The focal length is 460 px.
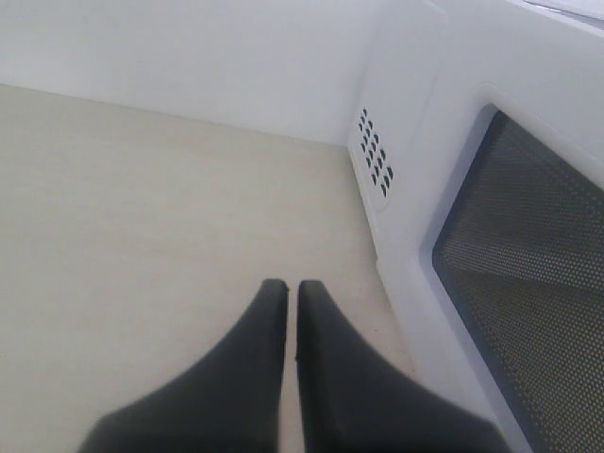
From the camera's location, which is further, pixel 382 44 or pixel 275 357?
pixel 382 44

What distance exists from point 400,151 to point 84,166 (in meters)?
0.332

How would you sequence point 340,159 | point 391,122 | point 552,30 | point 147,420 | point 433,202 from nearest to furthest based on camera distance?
point 147,420 → point 552,30 → point 433,202 → point 391,122 → point 340,159

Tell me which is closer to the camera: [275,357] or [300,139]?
[275,357]

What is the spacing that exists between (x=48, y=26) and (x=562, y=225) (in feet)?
1.973

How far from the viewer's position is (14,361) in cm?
29.8

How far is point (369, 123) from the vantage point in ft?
1.804

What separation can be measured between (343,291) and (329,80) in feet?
1.020

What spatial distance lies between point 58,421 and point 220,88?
448mm

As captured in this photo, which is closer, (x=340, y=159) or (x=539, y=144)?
(x=539, y=144)

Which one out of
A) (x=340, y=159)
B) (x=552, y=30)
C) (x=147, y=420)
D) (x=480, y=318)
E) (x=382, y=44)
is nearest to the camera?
(x=147, y=420)

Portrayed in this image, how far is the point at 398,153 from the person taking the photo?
437 mm

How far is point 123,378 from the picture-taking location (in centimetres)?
30.3

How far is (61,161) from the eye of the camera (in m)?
0.500

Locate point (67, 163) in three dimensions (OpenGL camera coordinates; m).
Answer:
(-0.248, 0.045, -0.499)

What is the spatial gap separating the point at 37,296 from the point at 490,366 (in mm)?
314

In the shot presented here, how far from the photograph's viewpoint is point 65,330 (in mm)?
325

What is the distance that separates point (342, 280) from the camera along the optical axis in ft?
1.410

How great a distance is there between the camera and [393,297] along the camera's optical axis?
0.393 metres

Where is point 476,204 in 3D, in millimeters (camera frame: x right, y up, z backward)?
(119, 1, -315)

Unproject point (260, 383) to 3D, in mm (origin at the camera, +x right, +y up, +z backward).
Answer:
(-6, -26, -68)

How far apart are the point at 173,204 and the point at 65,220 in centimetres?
9.9

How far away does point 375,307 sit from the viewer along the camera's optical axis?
409 mm
